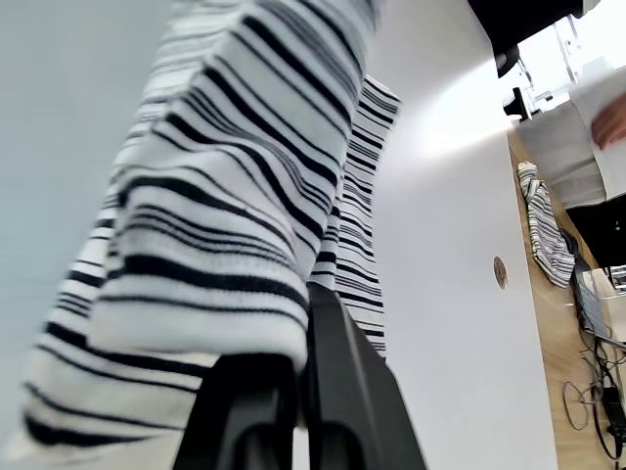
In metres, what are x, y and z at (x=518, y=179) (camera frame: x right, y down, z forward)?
(0.412, -0.153, 0.588)

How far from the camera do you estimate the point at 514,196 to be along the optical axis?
1.732 feet

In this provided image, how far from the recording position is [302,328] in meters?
0.062

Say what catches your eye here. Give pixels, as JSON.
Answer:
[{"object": "striped cloth", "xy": [225, 197]}]

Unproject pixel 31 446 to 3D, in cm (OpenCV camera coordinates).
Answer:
(-9.7, 6.6, 10.0)

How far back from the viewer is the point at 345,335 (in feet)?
0.202

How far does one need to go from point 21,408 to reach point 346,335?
122mm

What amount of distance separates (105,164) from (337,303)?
13.0 cm

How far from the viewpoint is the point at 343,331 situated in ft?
0.203

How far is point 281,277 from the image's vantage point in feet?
0.211

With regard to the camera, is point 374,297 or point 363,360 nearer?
point 363,360

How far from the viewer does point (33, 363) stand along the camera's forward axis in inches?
4.14

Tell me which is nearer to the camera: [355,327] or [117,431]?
[355,327]

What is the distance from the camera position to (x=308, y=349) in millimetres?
61

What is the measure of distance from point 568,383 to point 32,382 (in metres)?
0.694

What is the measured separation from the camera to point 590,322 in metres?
0.668

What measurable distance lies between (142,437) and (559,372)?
0.618 meters

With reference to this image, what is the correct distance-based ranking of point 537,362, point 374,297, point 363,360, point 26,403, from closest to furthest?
point 363,360 → point 26,403 → point 374,297 → point 537,362
